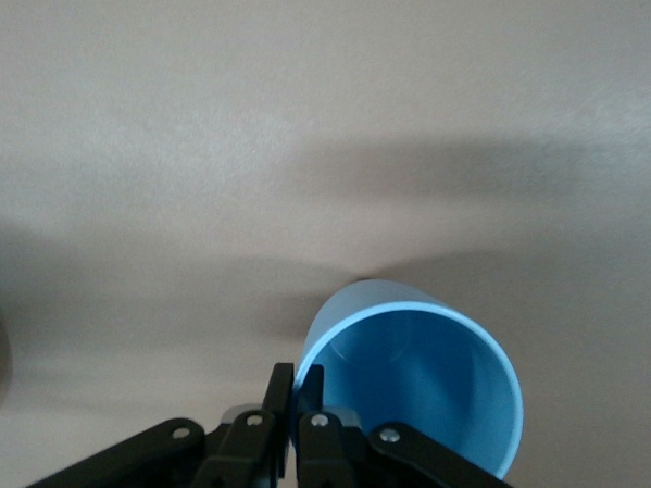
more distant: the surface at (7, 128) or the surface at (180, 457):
The surface at (7, 128)
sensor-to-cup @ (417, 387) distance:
0.214 metres
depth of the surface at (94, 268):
0.250 metres
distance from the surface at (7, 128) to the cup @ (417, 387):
0.266 metres
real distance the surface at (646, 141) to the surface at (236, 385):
0.269 metres
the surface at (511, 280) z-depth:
0.240 metres
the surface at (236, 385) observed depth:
0.261 metres
